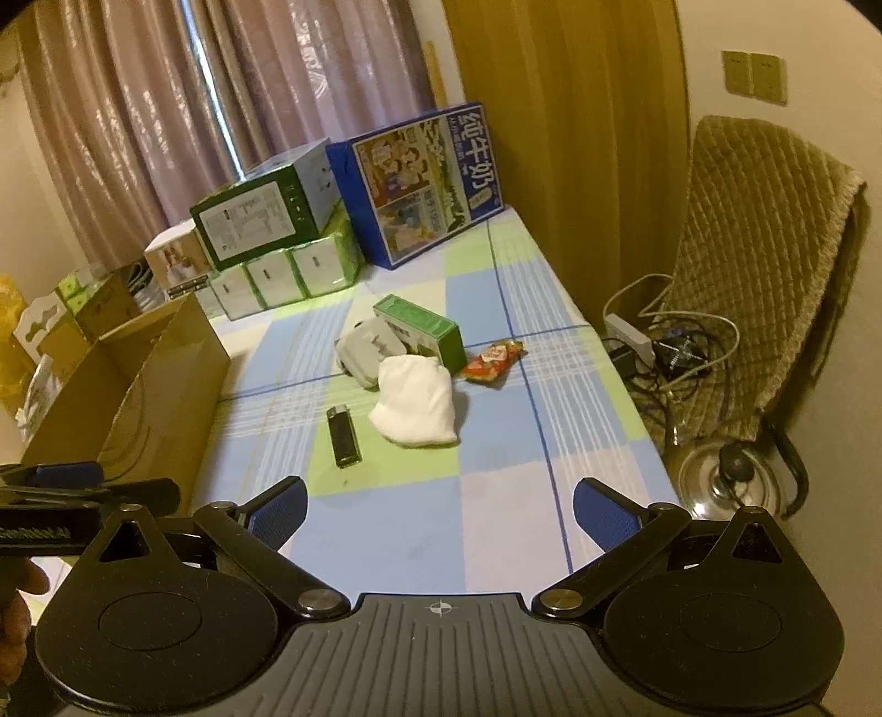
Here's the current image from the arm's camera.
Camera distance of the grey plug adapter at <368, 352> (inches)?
The depth is 17.5 in.

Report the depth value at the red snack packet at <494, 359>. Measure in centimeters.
The red snack packet at <494, 359> sits about 42.5 cm away.

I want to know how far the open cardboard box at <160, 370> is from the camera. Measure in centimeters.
About 38.8 cm.

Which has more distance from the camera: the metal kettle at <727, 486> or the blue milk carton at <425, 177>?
That would be the blue milk carton.

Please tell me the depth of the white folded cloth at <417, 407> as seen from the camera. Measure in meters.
About 0.380 m.

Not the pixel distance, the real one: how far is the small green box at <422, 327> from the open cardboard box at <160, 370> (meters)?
Roughly 0.301 m in a straight line.

